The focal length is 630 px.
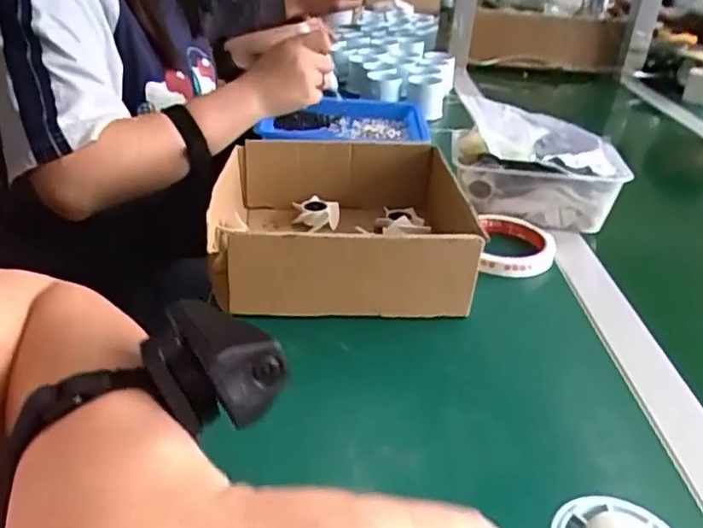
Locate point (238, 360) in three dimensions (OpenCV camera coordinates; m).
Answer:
(-0.040, 0.034, 0.225)

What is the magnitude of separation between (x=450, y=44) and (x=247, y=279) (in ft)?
2.757

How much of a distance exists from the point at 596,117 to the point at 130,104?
41.46 inches

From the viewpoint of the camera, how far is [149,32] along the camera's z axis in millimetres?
701

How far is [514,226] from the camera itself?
2.007 feet

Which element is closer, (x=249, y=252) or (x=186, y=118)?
(x=249, y=252)

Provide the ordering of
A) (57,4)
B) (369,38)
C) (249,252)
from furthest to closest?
(369,38), (57,4), (249,252)

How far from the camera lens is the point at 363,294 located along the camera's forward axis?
46.4cm

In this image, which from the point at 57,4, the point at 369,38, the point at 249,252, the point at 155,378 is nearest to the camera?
the point at 155,378

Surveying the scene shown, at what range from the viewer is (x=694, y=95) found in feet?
3.710

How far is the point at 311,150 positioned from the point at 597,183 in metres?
0.274

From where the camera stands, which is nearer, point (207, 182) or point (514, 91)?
point (207, 182)

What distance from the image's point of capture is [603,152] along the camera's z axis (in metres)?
0.632

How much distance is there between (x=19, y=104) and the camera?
58.4 cm

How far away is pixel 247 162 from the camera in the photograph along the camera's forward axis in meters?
0.582

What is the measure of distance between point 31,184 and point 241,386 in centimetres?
47.3

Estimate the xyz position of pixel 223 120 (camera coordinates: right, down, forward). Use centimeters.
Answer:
(-13.9, -15.6, 69.1)

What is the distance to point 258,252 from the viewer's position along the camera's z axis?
1.439 ft

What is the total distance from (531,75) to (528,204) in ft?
2.277

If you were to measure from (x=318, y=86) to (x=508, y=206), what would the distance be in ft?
0.783

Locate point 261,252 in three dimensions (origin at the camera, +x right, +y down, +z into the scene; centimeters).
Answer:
(-6.2, -0.8, 43.9)

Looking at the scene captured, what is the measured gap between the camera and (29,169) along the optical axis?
23.32 inches
